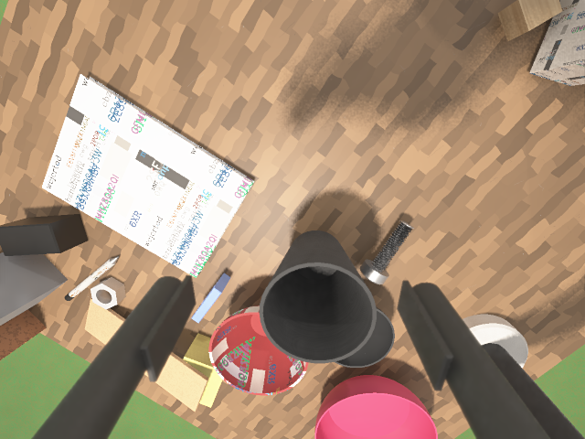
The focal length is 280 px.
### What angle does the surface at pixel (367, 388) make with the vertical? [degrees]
5

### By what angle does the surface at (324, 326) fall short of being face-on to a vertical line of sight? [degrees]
83

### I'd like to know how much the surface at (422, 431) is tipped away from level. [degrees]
67

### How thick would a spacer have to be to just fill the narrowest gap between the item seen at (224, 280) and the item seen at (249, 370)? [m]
0.02

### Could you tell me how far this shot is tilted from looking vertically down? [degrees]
17

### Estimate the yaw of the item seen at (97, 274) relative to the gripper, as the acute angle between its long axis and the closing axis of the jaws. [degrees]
38

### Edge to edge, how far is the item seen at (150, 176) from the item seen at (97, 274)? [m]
0.04

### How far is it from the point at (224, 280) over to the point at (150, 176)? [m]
0.14

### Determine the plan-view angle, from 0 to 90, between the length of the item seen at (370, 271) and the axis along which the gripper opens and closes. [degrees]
63

